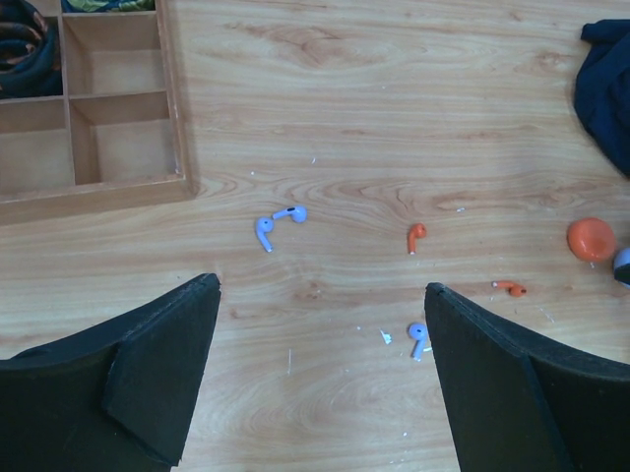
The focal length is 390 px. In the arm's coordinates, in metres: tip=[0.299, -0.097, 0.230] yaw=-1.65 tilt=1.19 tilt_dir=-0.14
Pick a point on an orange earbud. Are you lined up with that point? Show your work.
Orange earbud: pixel (418, 230)
Where the gripper would land if lowered straight down: (285, 330)
Gap right in the image ≈ 0.127 m
Gap up in the image ≈ 0.101 m
Image right, in the arm's axes = (cos(yaw), sin(yaw)) = (cos(-1.65), sin(-1.65)) = (-0.079, -0.997)
Image up, in the arm's axes = (-sin(yaw), cos(yaw)) = (0.997, -0.079)
Move = gap right * image right + gap up * image up = 0.127 * (-0.079, -0.997) + 0.101 * (0.997, -0.079) = (0.091, -0.135) m
Target = tip + move = (0.299, -0.097) + (0.091, -0.135) = (0.390, -0.232) m
Length of the move = sqrt(0.091^2 + (-0.135)^2) = 0.163 m
Lined up (within 0.02 m)? 0.163 >= 0.02, so no
